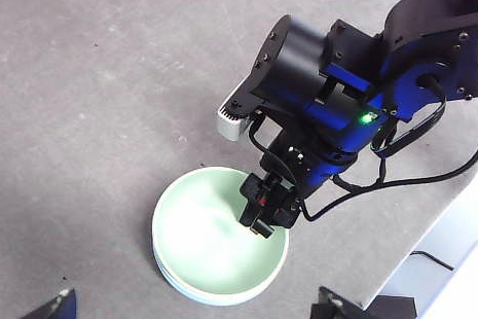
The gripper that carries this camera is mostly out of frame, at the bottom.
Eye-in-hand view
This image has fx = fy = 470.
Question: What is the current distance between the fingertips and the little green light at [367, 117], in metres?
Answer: 0.264 metres

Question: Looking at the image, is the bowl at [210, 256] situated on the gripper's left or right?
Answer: right

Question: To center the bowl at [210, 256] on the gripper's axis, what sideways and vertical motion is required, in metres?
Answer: 0.016 metres to the right, 0.155 metres down

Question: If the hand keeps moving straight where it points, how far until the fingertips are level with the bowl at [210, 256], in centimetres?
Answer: 34.7 centimetres

